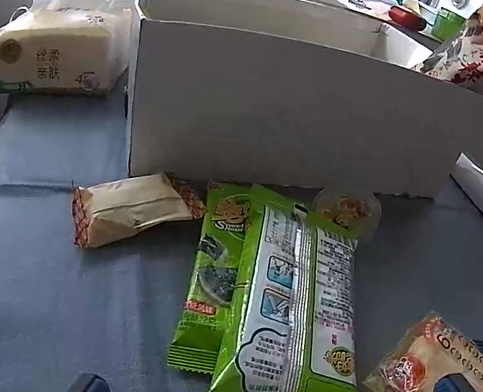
Which is nearer to us in this shot, the white box @ x=282, y=104 or the tissue pack @ x=54, y=60?
white box

Please report the distance between the lens and the tan wrapped snack @ x=130, y=209. Measure in inches. No need to be exact.
9

Check whether the distance from the camera to the red-and-white bag @ x=466, y=60 exceeds 20 inches. Reply YES or NO.
NO

